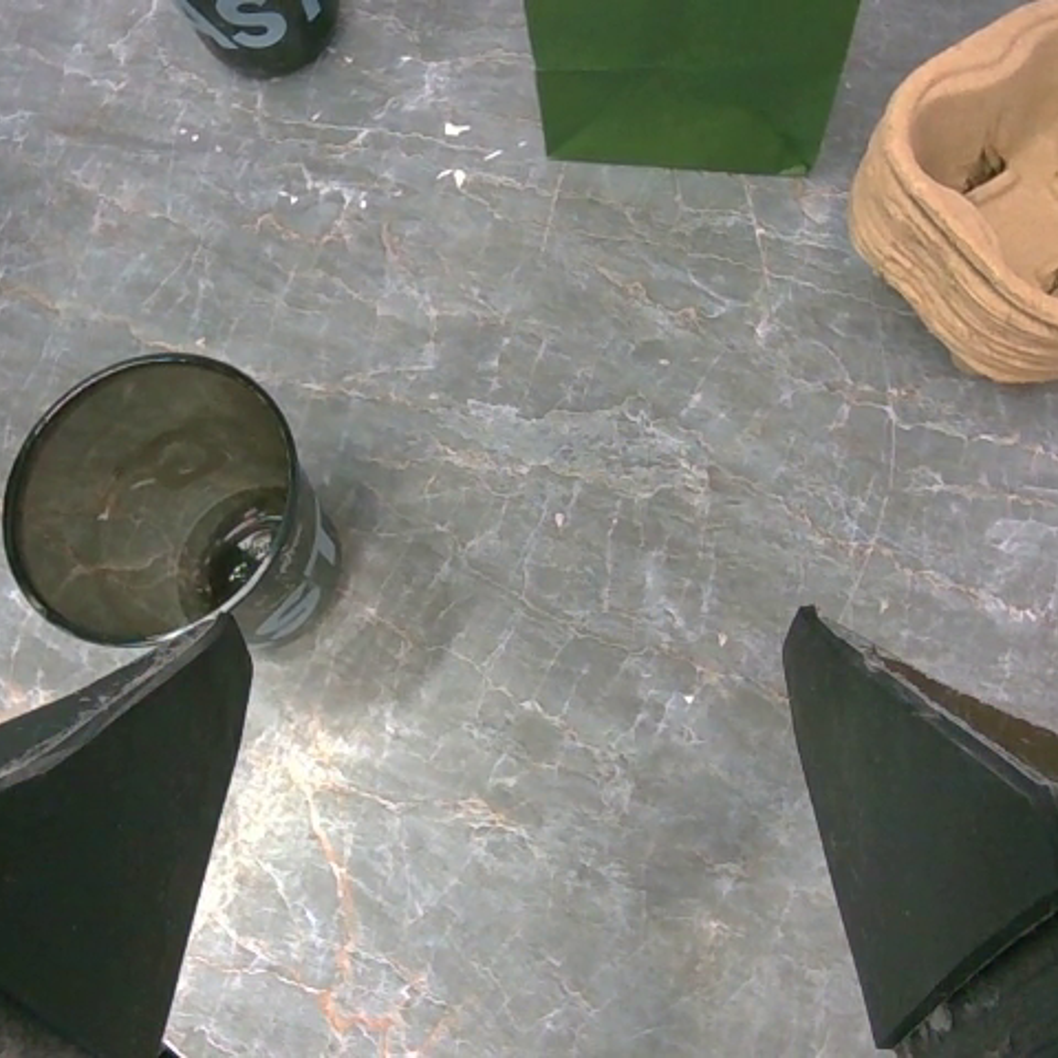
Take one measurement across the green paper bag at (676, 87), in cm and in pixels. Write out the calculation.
Real size ≈ 10.8 cm
Edges: (538, 87), (836, 87)
Size in pixels = 836 − 538 = 298 px
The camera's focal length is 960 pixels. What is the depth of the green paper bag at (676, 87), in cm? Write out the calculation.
Distance from the camera = focal length × real size / size in pixels = 960 × 10.8 / 298 = 34.8 cm
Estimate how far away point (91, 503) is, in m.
0.295
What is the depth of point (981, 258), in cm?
27.7
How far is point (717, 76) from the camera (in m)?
0.340
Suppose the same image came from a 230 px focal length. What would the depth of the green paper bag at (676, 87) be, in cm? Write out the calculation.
Distance from the camera = focal length × real size / size in pixels = 230 × 10.8 / 298 = 8.3 cm
